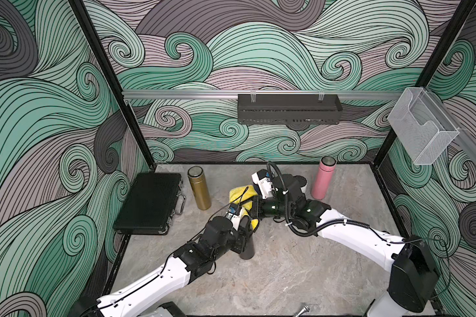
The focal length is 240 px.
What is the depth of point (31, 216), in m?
0.61
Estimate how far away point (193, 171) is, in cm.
90.8
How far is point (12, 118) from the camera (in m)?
0.56
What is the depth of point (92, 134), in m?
0.84
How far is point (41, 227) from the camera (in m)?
0.64
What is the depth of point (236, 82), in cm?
96.9
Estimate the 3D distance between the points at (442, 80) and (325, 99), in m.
0.41
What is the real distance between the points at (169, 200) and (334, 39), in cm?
88.4
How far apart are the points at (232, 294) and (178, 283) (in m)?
0.35
